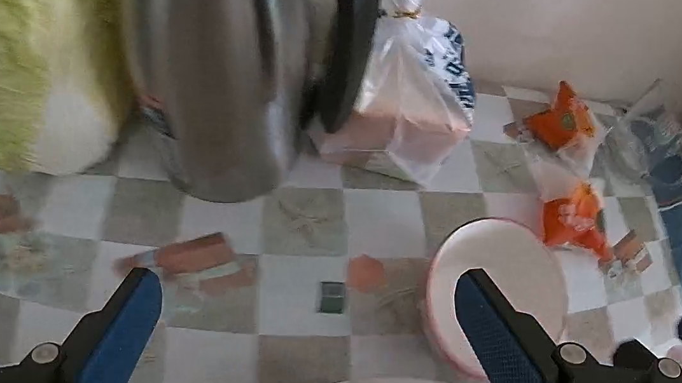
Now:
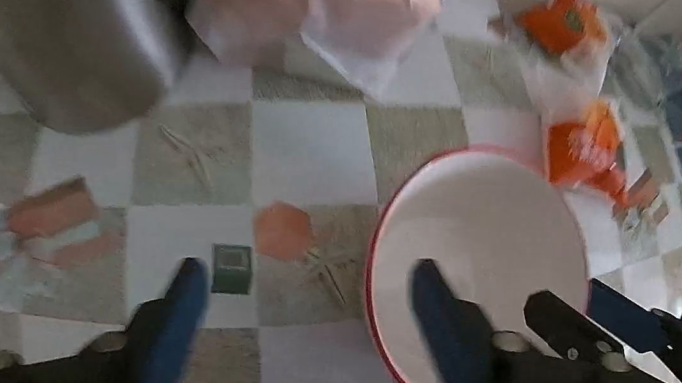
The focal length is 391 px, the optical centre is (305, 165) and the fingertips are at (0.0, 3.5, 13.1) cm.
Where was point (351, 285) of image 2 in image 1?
[410, 310]
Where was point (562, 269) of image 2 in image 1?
[551, 306]
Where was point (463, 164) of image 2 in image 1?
[484, 227]
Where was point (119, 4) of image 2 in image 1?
[273, 122]
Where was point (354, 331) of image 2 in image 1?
[412, 341]
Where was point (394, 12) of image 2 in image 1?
[442, 135]
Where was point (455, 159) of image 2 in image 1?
[479, 224]
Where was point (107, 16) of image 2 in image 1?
[265, 128]
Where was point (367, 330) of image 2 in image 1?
[420, 339]
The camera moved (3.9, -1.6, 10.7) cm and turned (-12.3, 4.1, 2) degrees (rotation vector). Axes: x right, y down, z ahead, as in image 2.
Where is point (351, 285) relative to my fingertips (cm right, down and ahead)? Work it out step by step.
Same point in image 1: (410, 310)
Lens distortion: too large to triangulate
Depth by eye ≈ 19.4 cm
Right of the camera ≈ 2.4 cm
Down from the camera ≈ 6.2 cm
Offset = (right, down, depth) - fingertips = (2.4, 6.2, 19.4) - (0.0, 3.5, 13.1) = (2.4, 2.7, 6.3) cm
Would closing now pinch that exact spot? no
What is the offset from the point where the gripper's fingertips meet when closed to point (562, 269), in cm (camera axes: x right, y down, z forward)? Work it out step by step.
Same point in image 1: (551, 306)
Lens distortion: too large to triangulate
Depth by eye ≈ 15.6 cm
Right of the camera ≈ 12.5 cm
Down from the camera ≈ 5.1 cm
Offset = (right, down, depth) - fingertips = (12.5, 5.1, 15.6) - (0.0, 3.5, 13.1) = (12.5, 1.6, 2.5) cm
Would closing now pinch that exact spot? no
